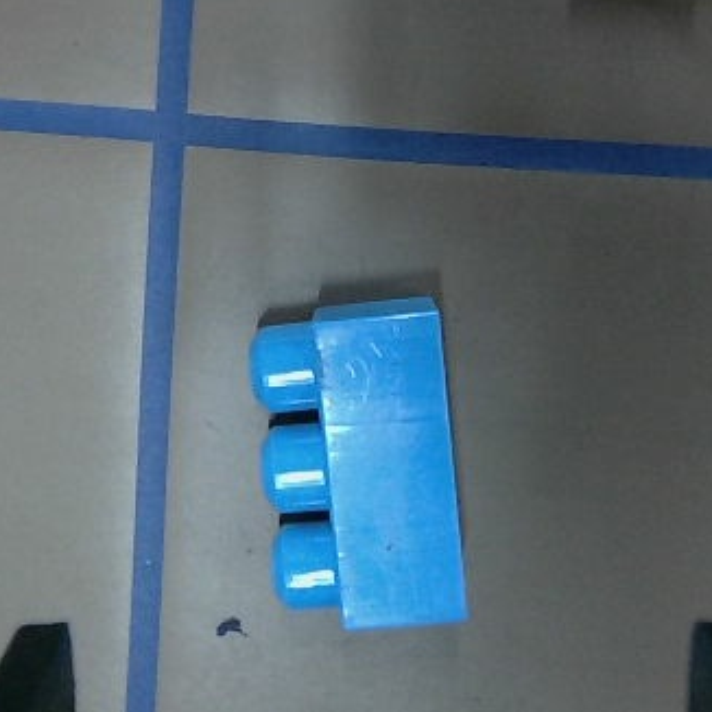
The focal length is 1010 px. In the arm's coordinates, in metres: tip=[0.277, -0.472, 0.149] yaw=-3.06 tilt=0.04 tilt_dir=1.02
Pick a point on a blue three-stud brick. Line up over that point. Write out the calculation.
Blue three-stud brick: pixel (392, 457)
Spot straight below the gripper: (363, 409)
Gap right in the picture ≈ 0.009 m
Gap up in the picture ≈ -0.015 m
Picture right, in the arm's axes = (cos(yaw), sin(yaw)) = (cos(-3.06), sin(-3.06)) = (-0.997, -0.082)
Picture up, in the arm's axes = (-sin(yaw), cos(yaw)) = (0.082, -0.997)
Move = gap right * picture right + gap up * picture up = 0.009 * (-0.997, -0.082) + (-0.015) * (0.082, -0.997) = (-0.010, 0.014) m
New position = tip + move = (0.277, -0.472) + (-0.010, 0.014) = (0.267, -0.458) m
Distance to move = sqrt((-0.010)^2 + 0.014^2) = 0.017 m
Lined up before the move (within 0.02 m)? 0.017 < 0.02, so yes
